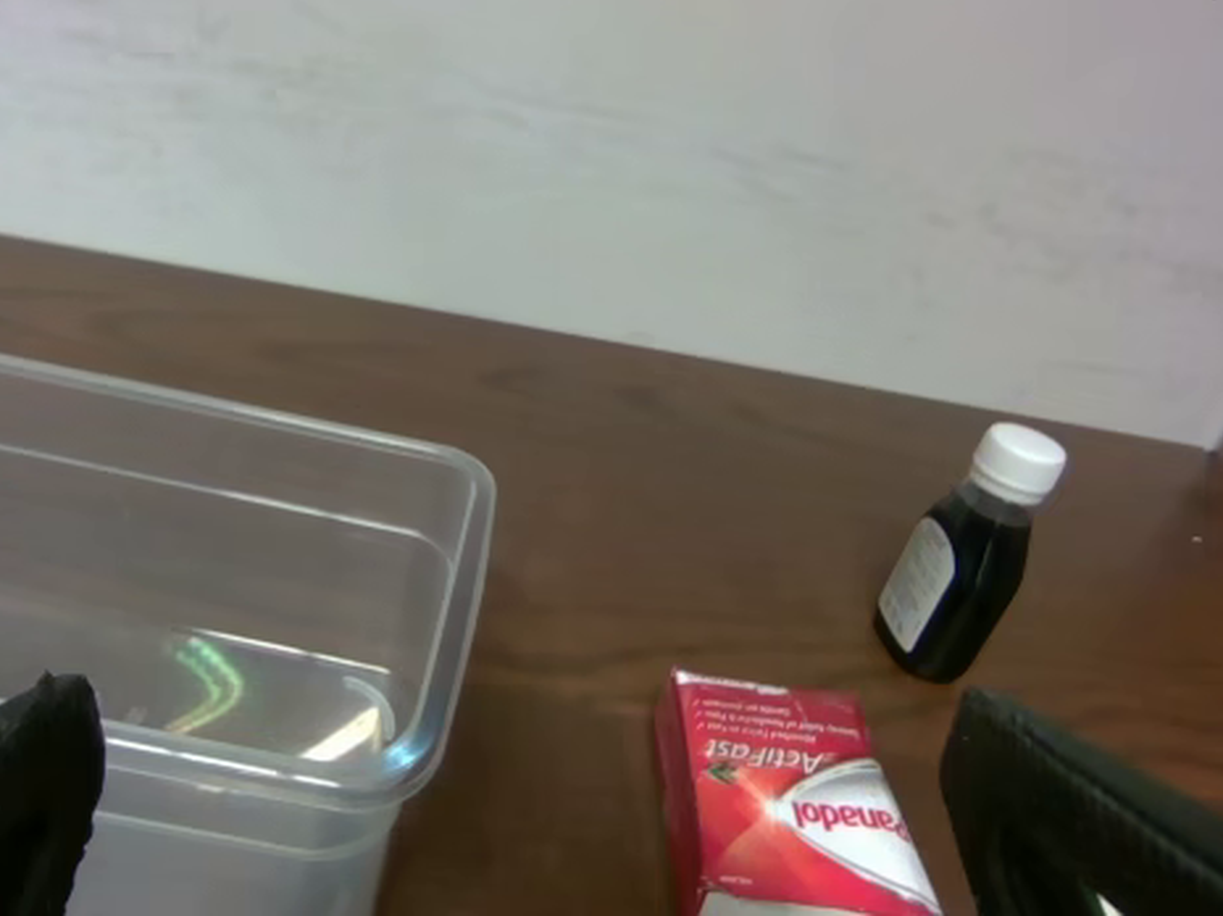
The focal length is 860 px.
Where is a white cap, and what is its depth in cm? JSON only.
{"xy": [1019, 461], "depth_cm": 32.7}
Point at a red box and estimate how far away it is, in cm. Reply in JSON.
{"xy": [806, 798], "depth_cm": 25.8}
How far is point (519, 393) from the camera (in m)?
0.53
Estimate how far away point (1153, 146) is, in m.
0.54
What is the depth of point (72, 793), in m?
0.09
